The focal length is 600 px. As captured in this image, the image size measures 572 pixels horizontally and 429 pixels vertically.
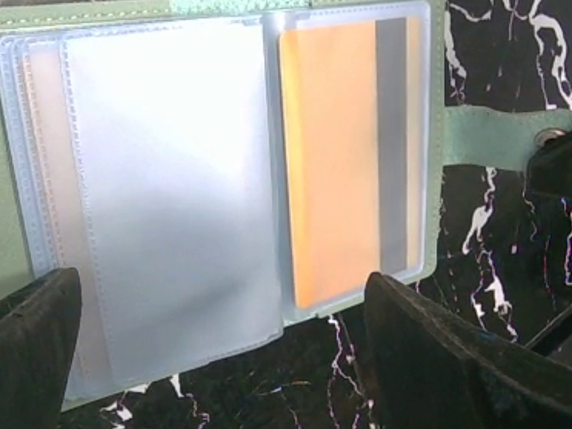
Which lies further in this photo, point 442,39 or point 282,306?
point 442,39

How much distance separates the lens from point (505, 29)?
0.24 metres

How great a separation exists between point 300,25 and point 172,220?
66mm

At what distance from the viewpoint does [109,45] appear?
145mm

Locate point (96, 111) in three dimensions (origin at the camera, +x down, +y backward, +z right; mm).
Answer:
(-26, -145, -47)

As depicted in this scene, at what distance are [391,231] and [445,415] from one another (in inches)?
4.73

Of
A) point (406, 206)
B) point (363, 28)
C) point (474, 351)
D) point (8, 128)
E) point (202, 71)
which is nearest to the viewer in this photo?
point (474, 351)

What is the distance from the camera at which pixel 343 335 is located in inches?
8.71

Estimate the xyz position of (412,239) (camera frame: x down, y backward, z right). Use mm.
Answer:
(9, -222, 45)

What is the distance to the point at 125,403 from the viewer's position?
0.574ft

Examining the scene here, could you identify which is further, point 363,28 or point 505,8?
point 505,8

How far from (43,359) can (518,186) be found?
21.1 centimetres

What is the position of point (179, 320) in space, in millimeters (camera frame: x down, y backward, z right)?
(30, -170, -31)

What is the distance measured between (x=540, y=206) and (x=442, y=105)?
3.29 inches

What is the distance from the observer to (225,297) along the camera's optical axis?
0.18m

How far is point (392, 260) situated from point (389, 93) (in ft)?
0.20

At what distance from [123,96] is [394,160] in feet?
0.32

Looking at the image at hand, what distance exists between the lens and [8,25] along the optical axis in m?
0.13

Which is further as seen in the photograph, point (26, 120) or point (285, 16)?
point (285, 16)

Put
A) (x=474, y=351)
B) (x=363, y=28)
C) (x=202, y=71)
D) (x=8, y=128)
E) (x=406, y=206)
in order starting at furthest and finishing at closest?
(x=406, y=206)
(x=363, y=28)
(x=202, y=71)
(x=8, y=128)
(x=474, y=351)

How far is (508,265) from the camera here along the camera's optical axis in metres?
0.27

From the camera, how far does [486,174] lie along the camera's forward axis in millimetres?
248

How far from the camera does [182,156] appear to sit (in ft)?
0.53
